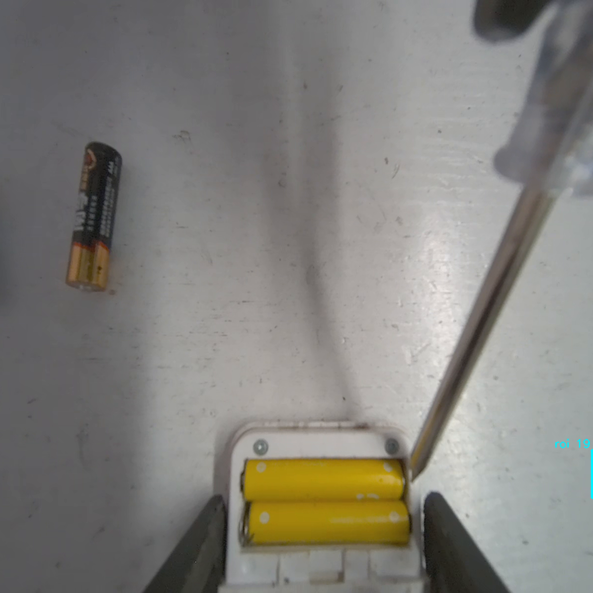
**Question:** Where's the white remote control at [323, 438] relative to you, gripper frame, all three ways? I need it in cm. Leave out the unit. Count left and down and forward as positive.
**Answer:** (-0.3, -2.0, 0.7)

